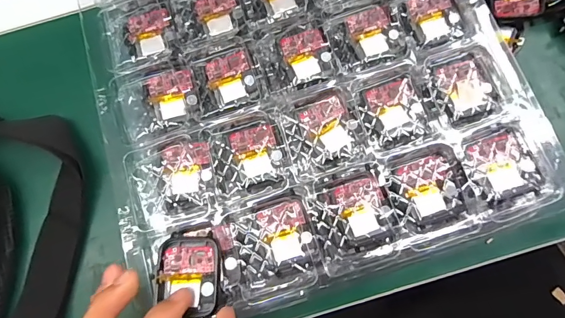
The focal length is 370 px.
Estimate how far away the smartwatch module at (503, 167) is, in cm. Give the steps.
Edges: (481, 136), (512, 204)
Real size ≈ 4.6 cm
Size in pixels = √((512 − 481)² + (204 − 136)²) = 75 px
Depth = focal length × real size ÷ size in pixels = 370 × 4.6 ÷ 75 = 22.7 cm
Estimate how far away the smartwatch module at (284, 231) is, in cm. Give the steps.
Edges: (275, 202), (296, 271)
Real size ≈ 4.5 cm
Size in pixels = √((296 − 275)² + (271 − 202)²) = 72 px
Depth = focal length × real size ÷ size in pixels = 370 × 4.5 ÷ 72 = 23.1 cm
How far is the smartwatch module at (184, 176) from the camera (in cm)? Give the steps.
Edges: (186, 139), (186, 212)
Real size ≈ 4.8 cm
Size in pixels = 212 − 139 = 73 px
Depth = focal length × real size ÷ size in pixels = 370 × 4.8 ÷ 73 = 24.3 cm
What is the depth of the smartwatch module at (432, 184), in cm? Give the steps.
Edges: (415, 152), (441, 228)
Real size ≈ 4.9 cm
Size in pixels = √((441 − 415)² + (228 − 152)²) = 80 px
Depth = focal length × real size ÷ size in pixels = 370 × 4.9 ÷ 80 = 22.7 cm
